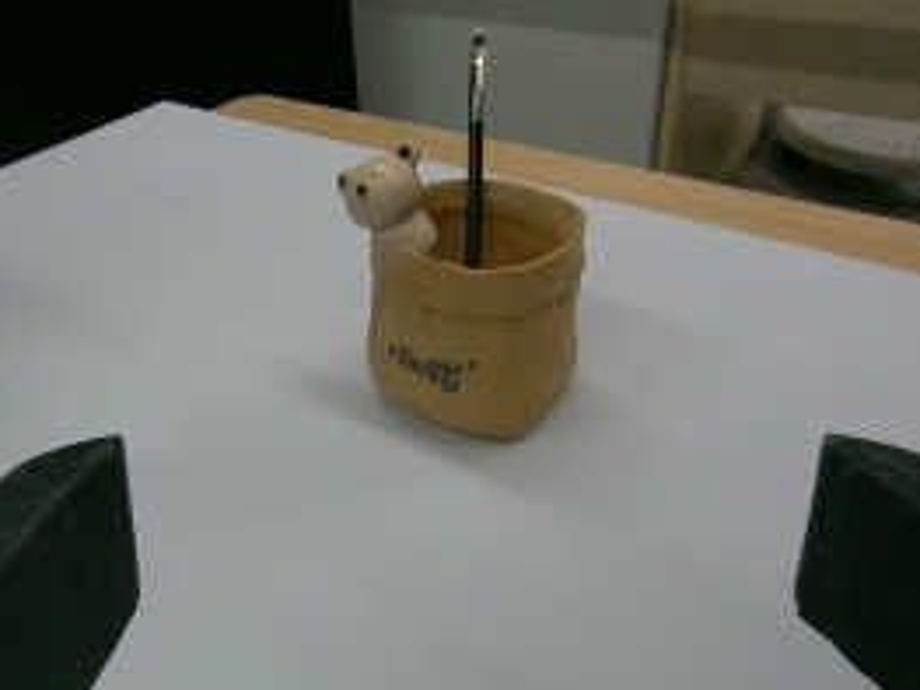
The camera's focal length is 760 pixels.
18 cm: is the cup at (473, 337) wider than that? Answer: no
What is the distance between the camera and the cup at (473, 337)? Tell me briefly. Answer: Looks like 26.5 cm.
